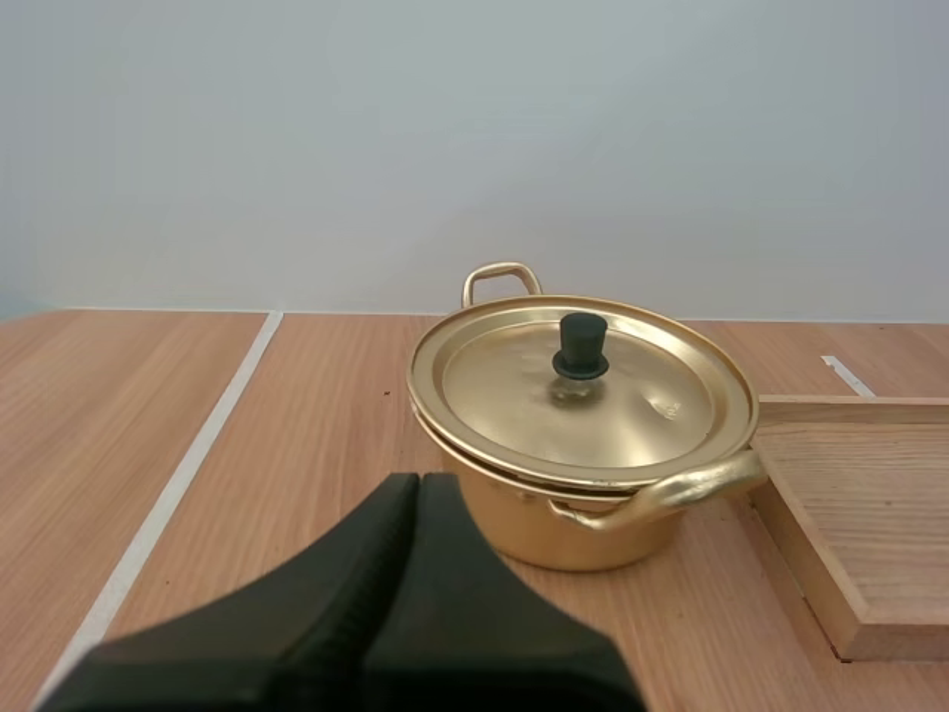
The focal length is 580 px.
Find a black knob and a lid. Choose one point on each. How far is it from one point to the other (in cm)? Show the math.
Black knob: pixel (582, 362), depth ~ 27.9 cm
Lid: pixel (565, 392), depth ~ 27.2 cm
Gap in the image plane ~ 1.6 cm
Depth gap = 27.9 - 27.2 = 0.7 cm
Total distance = sqrt(gap in the image plane**2 + depth gap**2) = sqrt(1.6**2 + 0.7**2) = 1.7 cm
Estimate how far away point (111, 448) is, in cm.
34.0
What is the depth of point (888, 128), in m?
0.428
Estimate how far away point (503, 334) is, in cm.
33.3
